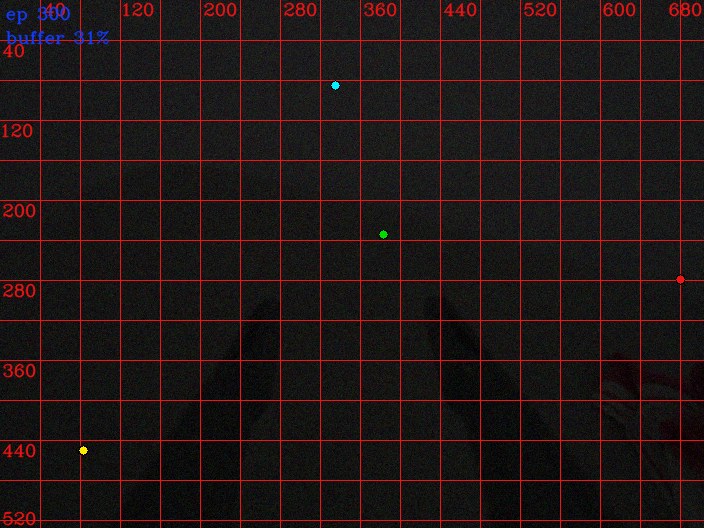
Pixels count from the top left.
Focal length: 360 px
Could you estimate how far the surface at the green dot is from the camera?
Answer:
around 15.0 inches
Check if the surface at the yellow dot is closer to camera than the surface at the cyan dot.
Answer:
yes
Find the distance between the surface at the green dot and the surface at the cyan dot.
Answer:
around 10.7 inches
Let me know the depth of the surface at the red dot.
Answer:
around 26.3 inches
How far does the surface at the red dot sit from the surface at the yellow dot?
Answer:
around 35.6 inches
